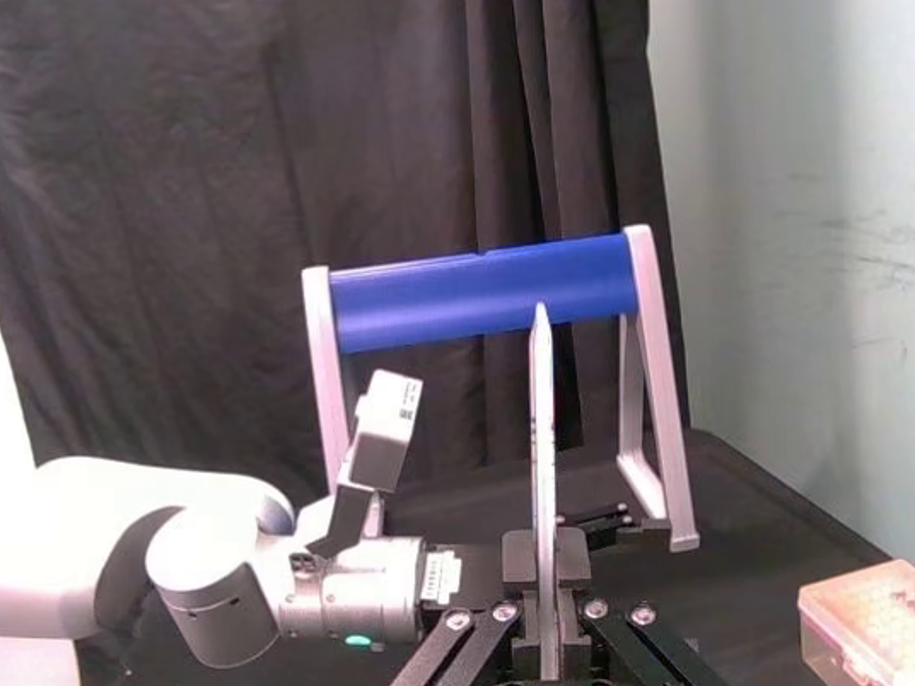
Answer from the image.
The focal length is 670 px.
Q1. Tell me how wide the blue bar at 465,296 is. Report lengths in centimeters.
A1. Roughly 6.7 centimeters.

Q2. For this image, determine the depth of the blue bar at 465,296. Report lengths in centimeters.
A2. Roughly 56.9 centimeters.

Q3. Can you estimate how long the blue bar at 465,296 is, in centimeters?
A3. Roughly 25.5 centimeters.

